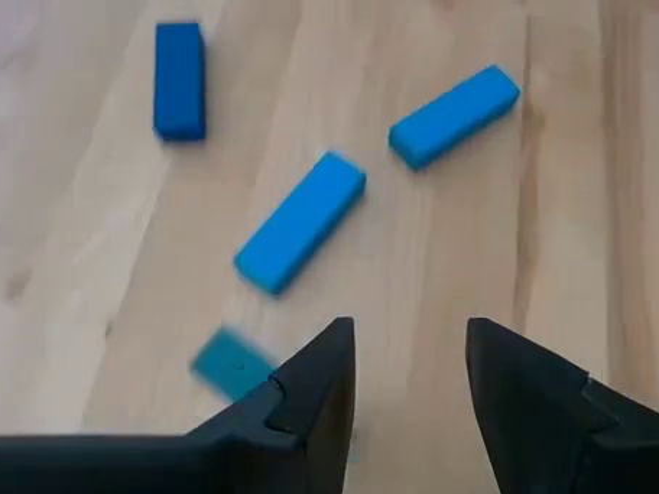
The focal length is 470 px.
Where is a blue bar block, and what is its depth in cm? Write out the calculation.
Location: (178, 36)
Edge pixels: (155, 81), (204, 81)
Apparent size = 204 - 155 = 49 px
Actual size ≈ 2.6 cm
Depth = focal length · actual size / apparent size = 470 · 2.6 / 49 = 24.9 cm
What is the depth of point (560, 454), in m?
0.064
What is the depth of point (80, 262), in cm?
22.7
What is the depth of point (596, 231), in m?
0.249
